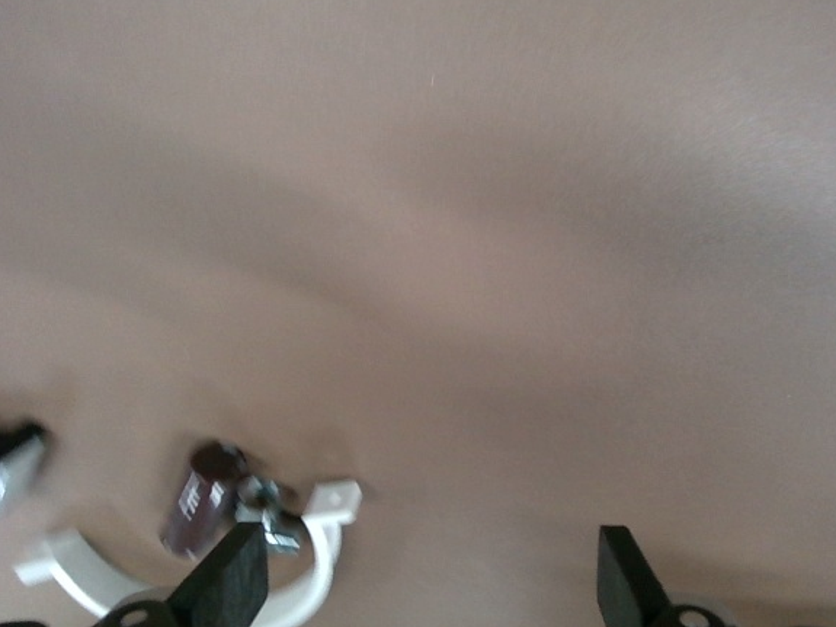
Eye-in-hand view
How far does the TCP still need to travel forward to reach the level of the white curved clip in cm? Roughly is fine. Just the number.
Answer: 15
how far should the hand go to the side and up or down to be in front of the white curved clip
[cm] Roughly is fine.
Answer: left 22, down 8
